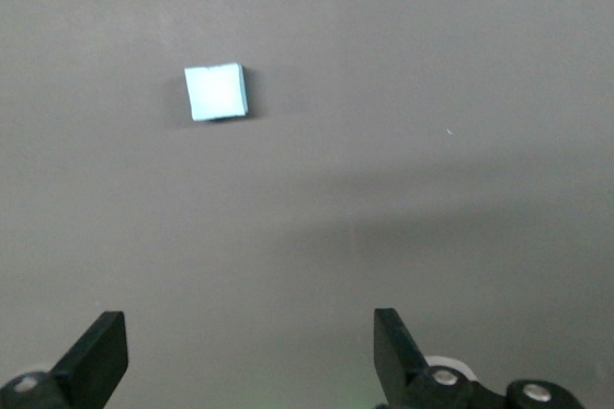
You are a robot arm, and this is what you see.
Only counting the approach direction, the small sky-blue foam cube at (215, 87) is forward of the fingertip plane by 0.338 m.
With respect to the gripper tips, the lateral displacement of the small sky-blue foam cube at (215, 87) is 0.063 m left.
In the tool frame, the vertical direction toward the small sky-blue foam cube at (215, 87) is up.
